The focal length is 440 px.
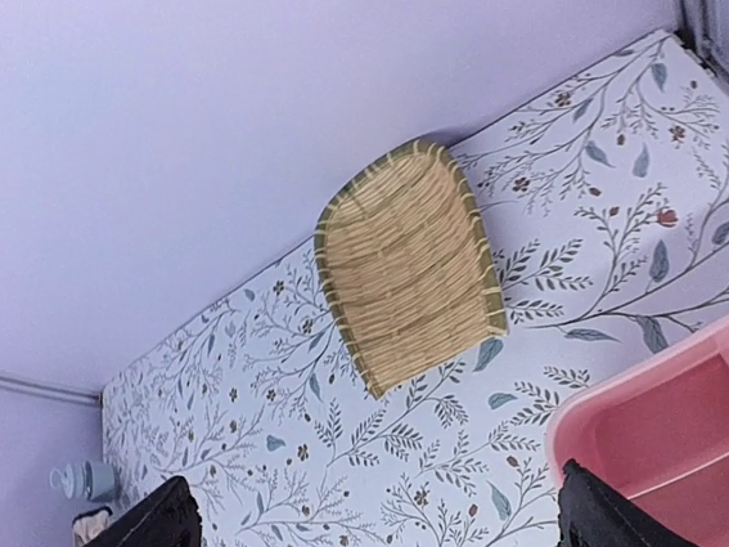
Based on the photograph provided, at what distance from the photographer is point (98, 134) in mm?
320

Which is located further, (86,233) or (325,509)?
(86,233)

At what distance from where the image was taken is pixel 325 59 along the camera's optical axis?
31.4 cm

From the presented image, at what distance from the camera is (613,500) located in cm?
7.1

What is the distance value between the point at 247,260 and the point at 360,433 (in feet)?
0.856

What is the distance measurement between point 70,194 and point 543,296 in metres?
0.446

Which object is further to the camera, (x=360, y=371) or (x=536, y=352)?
(x=360, y=371)

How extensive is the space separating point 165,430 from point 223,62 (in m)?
0.543

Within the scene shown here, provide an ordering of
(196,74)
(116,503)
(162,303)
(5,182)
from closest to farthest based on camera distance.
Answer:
(196,74) < (5,182) < (162,303) < (116,503)

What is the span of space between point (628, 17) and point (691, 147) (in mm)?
138

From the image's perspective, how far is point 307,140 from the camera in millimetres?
387

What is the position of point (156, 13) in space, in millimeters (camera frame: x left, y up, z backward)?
(146, 181, -246)

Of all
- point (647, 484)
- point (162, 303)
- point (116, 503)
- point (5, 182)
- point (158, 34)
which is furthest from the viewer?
point (116, 503)

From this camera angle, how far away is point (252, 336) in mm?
519

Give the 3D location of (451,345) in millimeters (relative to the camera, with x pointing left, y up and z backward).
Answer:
(-66, -54, -324)

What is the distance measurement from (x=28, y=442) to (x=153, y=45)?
857 millimetres

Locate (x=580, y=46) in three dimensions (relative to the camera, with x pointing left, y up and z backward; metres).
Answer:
(-0.194, 0.205, -0.327)

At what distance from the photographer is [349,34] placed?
298 mm

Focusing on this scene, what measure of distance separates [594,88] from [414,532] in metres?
0.412

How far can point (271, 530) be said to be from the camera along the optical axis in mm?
413

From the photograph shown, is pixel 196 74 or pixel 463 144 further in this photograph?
pixel 463 144

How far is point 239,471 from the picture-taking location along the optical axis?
1.541ft

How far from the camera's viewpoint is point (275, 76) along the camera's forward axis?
1.048 feet
